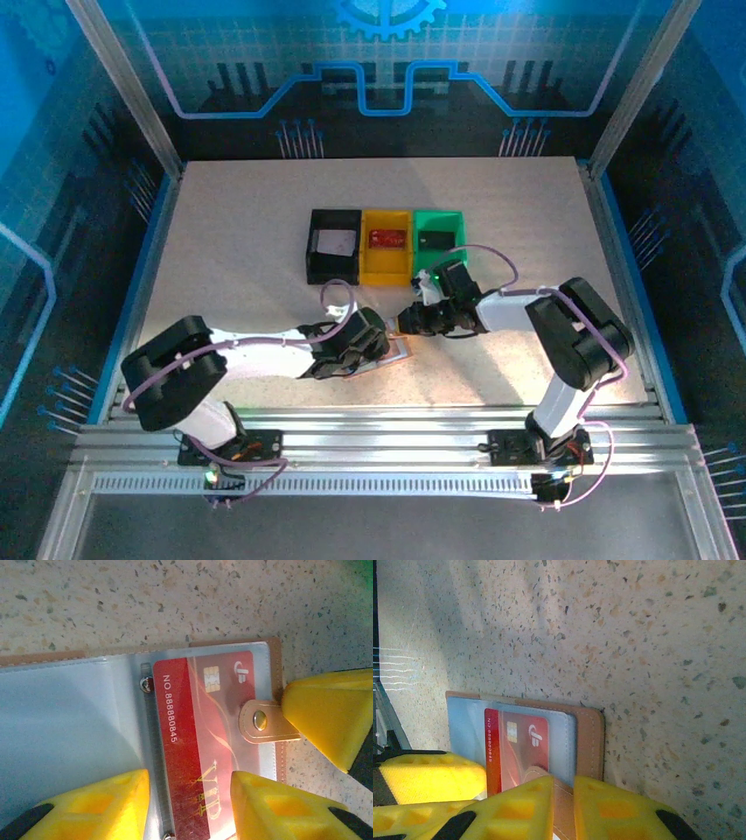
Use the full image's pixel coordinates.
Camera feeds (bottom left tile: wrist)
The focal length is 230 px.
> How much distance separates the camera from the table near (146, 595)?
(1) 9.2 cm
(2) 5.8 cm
1
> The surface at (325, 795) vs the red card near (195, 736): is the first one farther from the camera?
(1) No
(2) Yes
2
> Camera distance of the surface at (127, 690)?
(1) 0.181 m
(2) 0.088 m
2
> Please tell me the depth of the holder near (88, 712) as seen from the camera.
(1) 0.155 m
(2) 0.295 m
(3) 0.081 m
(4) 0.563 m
3
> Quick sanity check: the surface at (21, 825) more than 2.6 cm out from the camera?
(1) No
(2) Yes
2
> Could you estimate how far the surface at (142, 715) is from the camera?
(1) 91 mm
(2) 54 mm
1
